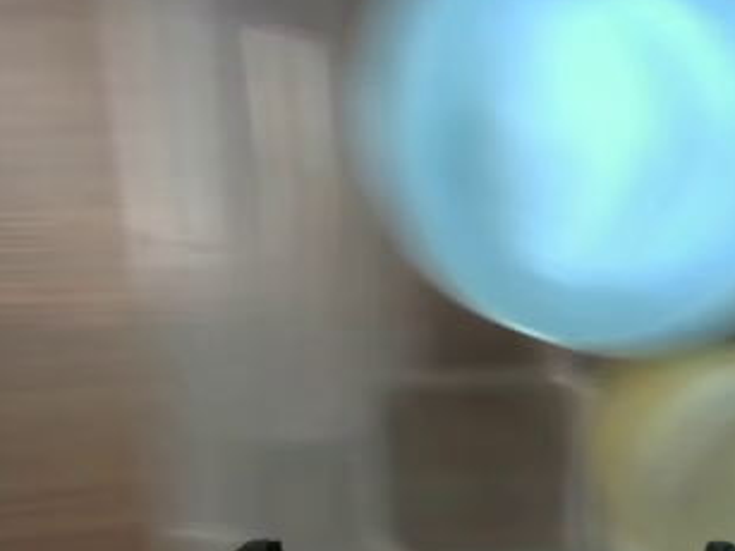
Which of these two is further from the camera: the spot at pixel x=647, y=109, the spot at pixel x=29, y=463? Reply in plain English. Between the spot at pixel x=29, y=463 and the spot at pixel x=647, y=109, the one that lies farther from the camera is the spot at pixel x=29, y=463.
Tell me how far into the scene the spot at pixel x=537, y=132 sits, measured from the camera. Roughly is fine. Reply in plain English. From the lens, the spot at pixel x=537, y=132 is about 0.23 metres away.
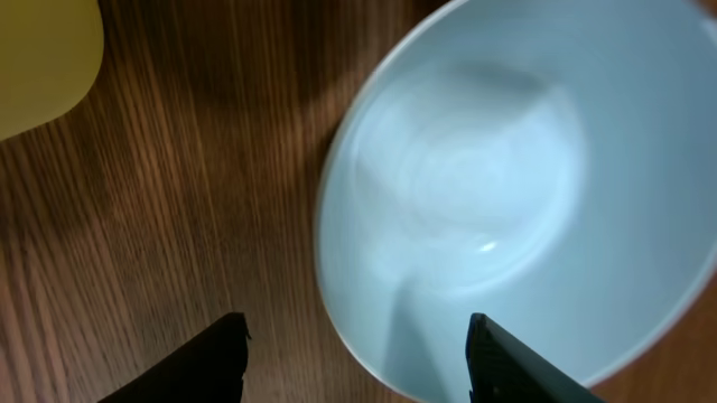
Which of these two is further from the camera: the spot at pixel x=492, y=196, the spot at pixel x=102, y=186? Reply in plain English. Between the spot at pixel x=102, y=186 and the spot at pixel x=492, y=196, the one that lies farther from the camera is the spot at pixel x=492, y=196.
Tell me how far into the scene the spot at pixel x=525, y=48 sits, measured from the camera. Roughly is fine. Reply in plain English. From the lens, the spot at pixel x=525, y=48 is about 0.12 metres away.
